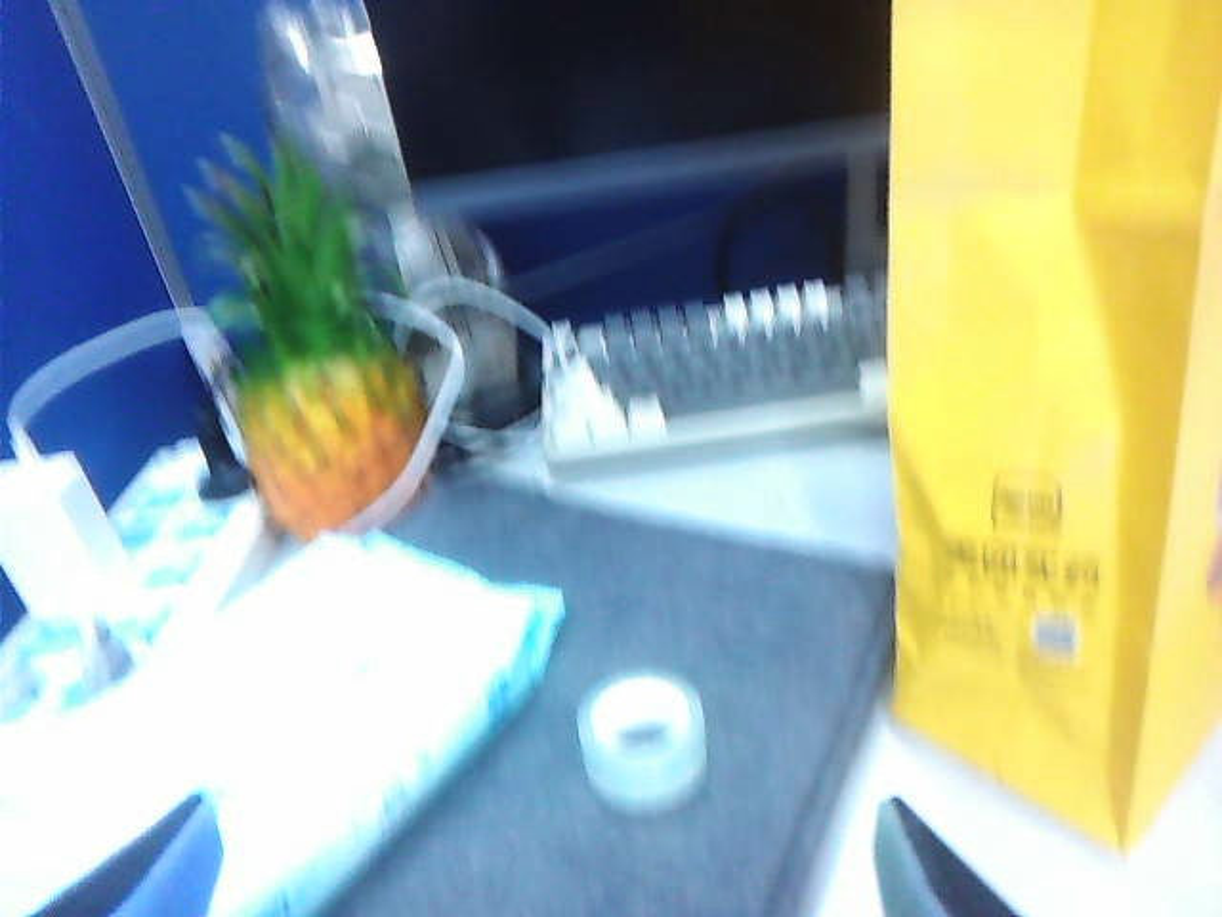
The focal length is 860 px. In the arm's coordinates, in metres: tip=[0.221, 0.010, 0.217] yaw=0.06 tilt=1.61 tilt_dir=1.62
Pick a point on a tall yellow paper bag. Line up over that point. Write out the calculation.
Tall yellow paper bag: at (1051, 383)
Going straight down, the gripper lands: below the picture
Gap right in the picture ≈ 0.122 m
Gap up in the picture ≈ 0.158 m
Picture right, in the arm's axes = (cos(yaw), sin(yaw)) = (cos(0.06), sin(0.06)) = (0.998, 0.060)
Picture up, in the arm's axes = (-sin(yaw), cos(yaw)) = (-0.060, 0.998)
Move = gap right × picture right + gap up × picture up = 0.122 × (0.998, 0.060) + 0.158 × (-0.060, 0.998) = (0.112, 0.165) m
Goal = tip + move = (0.221, 0.010) + (0.112, 0.165) = (0.333, 0.175) m
Distance to move = √(0.112² + 0.165²) = 0.199 m
Lined up already (within 0.02 m)? 0.199 ≥ 0.02, so no
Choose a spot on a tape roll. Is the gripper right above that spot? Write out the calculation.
Tape roll: at (642, 736)
Going straight down, the gripper lands: below the picture
Gap right in the picture ≈ -0.011 m
Gap up in the picture ≈ 0.168 m
Picture right, in the arm's axes = (cos(yaw), sin(yaw)) = (cos(0.06), sin(0.06)) = (0.998, 0.060)
Picture up, in the arm's axes = (-sin(yaw), cos(yaw)) = (-0.060, 0.998)
Move = gap right × picture right + gap up × picture up = -0.011 × (0.998, 0.060) + 0.168 × (-0.060, 0.998) = (-0.021, 0.167) m
Goal = tip + move = (0.221, 0.010) + (-0.021, 0.167) = (0.200, 0.177) m
Distance to move = √((-0.021)² + 0.167²) = 0.168 m
Lined up (within 0.02 m)? 0.168 ≥ 0.02, so no
